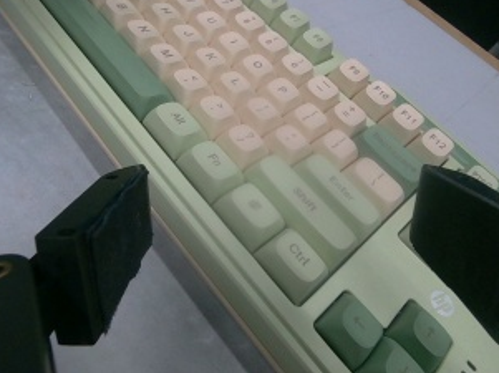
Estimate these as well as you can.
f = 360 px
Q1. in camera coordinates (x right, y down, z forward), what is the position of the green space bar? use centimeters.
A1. (-4.6, -3.6, 14.8)

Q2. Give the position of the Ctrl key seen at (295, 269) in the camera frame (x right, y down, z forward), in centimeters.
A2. (1.5, 3.2, 12.2)

